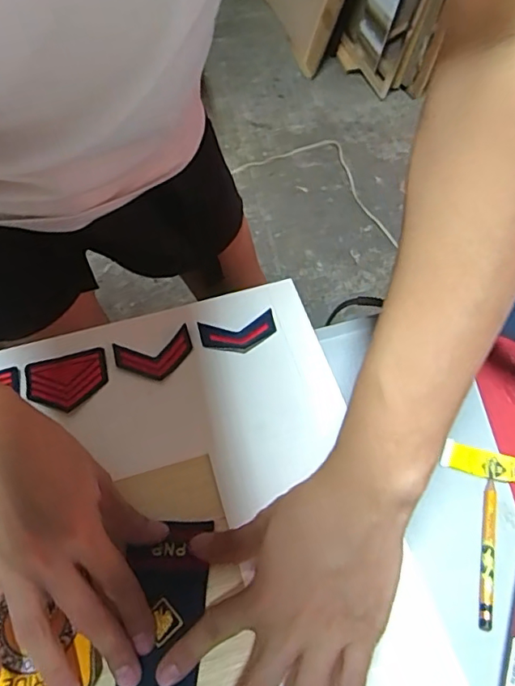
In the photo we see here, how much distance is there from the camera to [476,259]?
0.812 feet

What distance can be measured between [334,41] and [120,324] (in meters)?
1.836

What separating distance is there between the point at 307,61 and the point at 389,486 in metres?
1.883

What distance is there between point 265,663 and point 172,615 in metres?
0.076

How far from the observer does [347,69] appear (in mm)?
1884

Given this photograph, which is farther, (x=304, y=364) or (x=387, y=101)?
(x=387, y=101)

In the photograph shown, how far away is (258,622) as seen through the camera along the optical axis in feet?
0.976

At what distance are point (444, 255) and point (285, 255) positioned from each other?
1.166 meters

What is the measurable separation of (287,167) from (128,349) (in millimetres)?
1258

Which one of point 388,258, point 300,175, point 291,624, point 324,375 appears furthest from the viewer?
point 300,175

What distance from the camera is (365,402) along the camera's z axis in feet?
0.930

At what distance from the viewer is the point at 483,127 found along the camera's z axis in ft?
0.758

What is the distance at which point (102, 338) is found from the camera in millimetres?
448

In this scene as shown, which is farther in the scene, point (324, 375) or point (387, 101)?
point (387, 101)

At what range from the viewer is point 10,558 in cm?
29.5

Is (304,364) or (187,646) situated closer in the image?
(187,646)

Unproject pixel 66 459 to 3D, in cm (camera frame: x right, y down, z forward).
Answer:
(-11.5, 7.0, 32.0)

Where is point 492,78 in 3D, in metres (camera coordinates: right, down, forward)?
(0.100, -0.113, 0.225)

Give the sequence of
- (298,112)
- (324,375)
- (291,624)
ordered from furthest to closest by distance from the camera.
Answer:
(298,112) → (324,375) → (291,624)

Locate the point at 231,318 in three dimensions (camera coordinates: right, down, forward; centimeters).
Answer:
(-2.3, -2.1, 45.5)

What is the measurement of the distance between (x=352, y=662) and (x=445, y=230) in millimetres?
233

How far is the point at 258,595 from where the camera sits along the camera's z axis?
0.985 ft

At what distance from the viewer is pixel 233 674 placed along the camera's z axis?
12.75 inches
